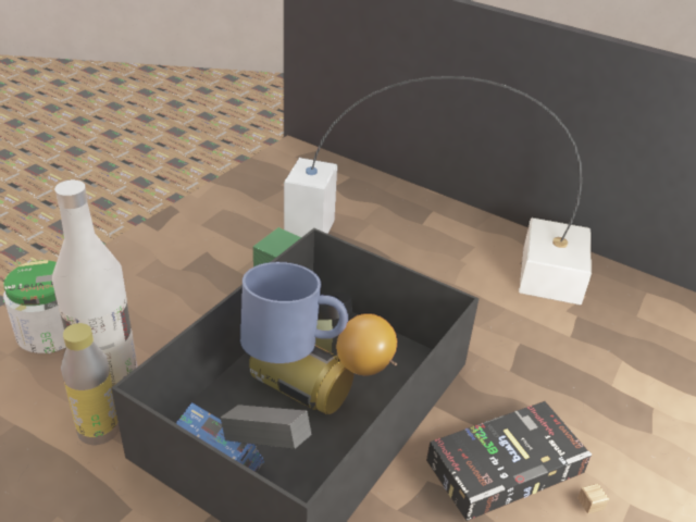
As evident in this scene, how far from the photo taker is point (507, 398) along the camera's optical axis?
987 millimetres

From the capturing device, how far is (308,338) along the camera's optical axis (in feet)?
2.913

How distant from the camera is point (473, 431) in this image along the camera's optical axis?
2.931ft

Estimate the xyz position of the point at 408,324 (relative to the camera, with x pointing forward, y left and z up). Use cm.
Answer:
(105.1, -8.5, -9.0)

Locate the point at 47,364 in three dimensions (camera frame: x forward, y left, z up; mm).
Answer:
(990, 398, -138)

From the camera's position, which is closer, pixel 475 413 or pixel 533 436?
pixel 533 436

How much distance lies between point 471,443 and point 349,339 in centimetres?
18.8

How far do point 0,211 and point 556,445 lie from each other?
7.463ft

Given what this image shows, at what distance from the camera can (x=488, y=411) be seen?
96.7 cm

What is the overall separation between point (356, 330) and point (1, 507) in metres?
0.437

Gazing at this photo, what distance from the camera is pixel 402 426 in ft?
2.883

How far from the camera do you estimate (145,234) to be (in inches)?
48.54

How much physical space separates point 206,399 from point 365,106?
2.187 feet

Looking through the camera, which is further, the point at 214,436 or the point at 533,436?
the point at 533,436

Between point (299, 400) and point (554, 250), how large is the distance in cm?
47.6

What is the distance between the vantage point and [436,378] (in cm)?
92.9

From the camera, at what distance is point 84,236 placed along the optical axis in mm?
807

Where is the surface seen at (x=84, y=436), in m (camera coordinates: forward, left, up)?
(0.884, 0.312, -0.208)

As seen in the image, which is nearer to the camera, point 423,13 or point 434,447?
point 434,447

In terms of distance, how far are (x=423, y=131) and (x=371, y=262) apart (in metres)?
0.398

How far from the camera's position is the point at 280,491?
0.714 m

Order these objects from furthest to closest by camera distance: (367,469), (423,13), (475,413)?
(423,13) > (475,413) > (367,469)

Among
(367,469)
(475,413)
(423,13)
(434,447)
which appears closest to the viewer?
(367,469)
